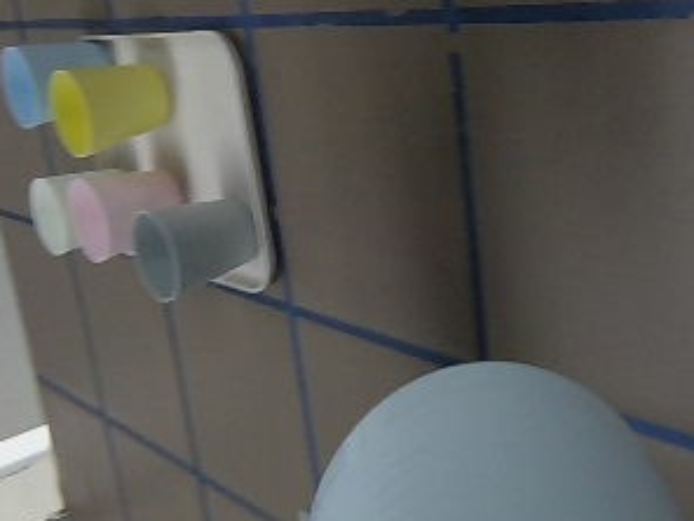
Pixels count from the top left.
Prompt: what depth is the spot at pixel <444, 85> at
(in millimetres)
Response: 684 millimetres.

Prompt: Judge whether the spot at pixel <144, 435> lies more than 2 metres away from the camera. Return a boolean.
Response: False

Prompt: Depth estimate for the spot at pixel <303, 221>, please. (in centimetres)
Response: 86.7 centimetres.

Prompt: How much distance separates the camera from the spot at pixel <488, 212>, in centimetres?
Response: 68.3 centimetres.

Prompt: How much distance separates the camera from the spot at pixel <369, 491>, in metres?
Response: 0.157 metres.

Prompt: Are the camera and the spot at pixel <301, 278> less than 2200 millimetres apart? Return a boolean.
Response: True

